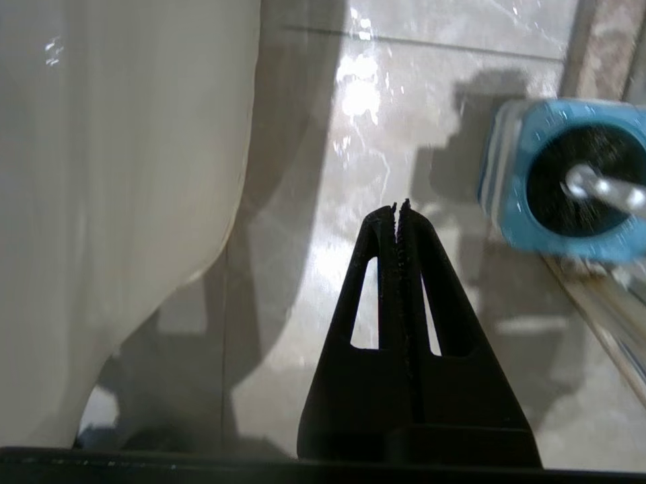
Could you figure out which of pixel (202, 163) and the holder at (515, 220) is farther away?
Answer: Pixel (202, 163)
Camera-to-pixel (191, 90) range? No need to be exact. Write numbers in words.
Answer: Thirty-three centimetres
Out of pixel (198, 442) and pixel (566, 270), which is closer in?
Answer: Pixel (566, 270)
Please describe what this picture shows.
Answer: A black two-fingered gripper is positioned above a shiny, pale marble-patterned floor, with a smooth, curved white fixture on the left and a blue and white container holding a dark-bristled brush on the right.
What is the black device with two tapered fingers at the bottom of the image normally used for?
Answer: It is normally used for grasping and holding objects.
